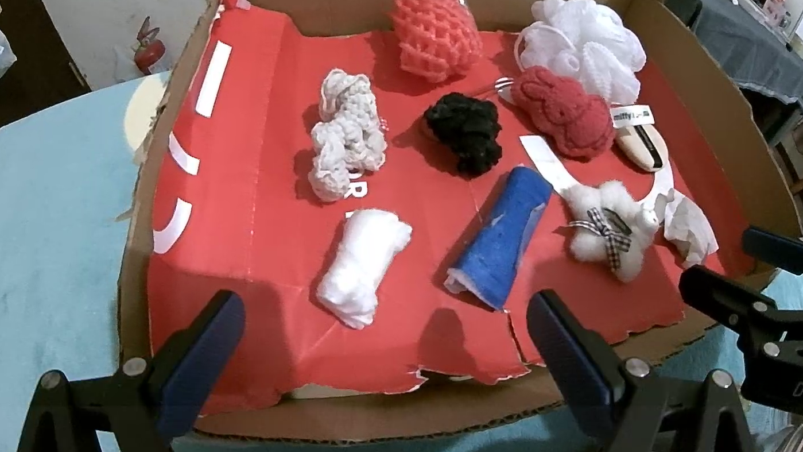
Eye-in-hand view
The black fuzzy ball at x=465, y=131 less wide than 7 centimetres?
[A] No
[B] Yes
B
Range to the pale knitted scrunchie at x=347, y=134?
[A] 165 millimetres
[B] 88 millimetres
A
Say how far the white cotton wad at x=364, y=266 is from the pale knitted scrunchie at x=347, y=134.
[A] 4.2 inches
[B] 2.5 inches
B
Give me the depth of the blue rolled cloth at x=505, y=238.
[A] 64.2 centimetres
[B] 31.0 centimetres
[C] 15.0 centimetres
C
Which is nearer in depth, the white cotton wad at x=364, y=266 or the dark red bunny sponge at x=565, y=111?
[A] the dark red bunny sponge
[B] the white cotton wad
B
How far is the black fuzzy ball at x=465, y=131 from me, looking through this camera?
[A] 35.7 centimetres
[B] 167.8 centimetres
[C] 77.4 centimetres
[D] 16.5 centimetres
D
